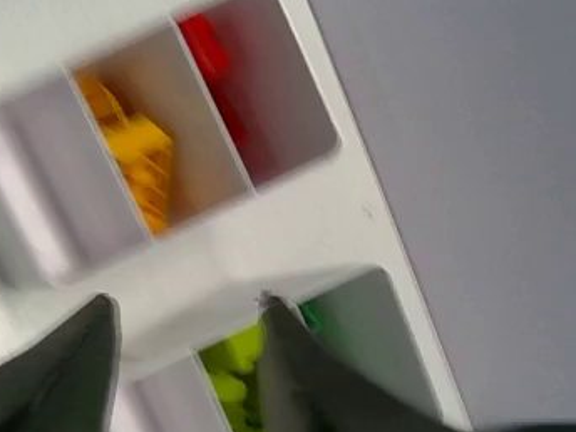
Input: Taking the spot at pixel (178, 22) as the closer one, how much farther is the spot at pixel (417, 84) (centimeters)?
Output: 16.6 cm
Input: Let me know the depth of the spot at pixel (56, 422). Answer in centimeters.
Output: 8.6 cm
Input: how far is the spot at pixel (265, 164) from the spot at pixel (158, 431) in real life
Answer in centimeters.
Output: 17.0 cm
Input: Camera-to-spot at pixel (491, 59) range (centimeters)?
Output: 43.4 cm
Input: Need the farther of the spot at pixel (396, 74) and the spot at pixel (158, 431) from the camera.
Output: The spot at pixel (396, 74)
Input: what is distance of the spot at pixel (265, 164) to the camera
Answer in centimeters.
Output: 37.1 cm
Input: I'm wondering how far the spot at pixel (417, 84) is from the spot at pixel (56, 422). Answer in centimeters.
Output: 42.8 cm
